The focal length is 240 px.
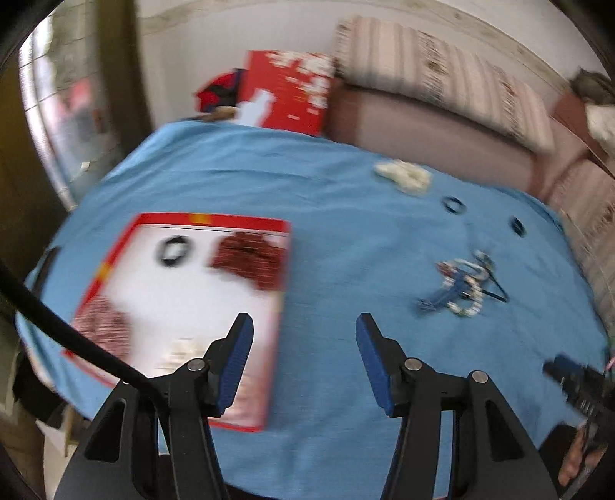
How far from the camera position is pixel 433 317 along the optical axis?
0.885 feet

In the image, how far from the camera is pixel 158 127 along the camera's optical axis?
2.837 ft

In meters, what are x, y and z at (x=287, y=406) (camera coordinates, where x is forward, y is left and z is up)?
(0.195, 0.018, -0.144)

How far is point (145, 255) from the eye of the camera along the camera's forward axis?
294 mm

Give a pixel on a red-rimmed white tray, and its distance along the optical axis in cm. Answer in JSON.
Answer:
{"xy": [208, 221], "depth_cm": 33.0}

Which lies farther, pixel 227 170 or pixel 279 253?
pixel 227 170

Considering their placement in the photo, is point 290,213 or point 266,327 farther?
point 290,213

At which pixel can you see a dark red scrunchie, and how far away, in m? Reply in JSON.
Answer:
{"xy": [252, 259], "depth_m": 0.266}

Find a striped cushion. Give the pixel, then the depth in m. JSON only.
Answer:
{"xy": [442, 92], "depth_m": 0.412}

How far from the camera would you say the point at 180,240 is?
0.312 m

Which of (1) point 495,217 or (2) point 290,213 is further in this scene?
(1) point 495,217

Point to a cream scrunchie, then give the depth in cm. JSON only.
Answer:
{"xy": [404, 177], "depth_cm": 43.2}

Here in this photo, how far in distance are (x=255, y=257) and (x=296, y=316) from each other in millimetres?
83

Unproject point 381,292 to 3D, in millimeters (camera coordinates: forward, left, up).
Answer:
(291, -97, -46)

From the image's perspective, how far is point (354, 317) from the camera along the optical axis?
0.871 ft

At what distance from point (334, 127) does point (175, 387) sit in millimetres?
674

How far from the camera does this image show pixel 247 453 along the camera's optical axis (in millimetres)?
162

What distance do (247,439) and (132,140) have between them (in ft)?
3.855

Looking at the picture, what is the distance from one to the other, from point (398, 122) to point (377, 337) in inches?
24.74

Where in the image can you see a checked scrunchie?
(104,327)

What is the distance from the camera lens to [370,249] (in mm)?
335

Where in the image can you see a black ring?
(174, 251)

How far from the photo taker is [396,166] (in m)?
0.435
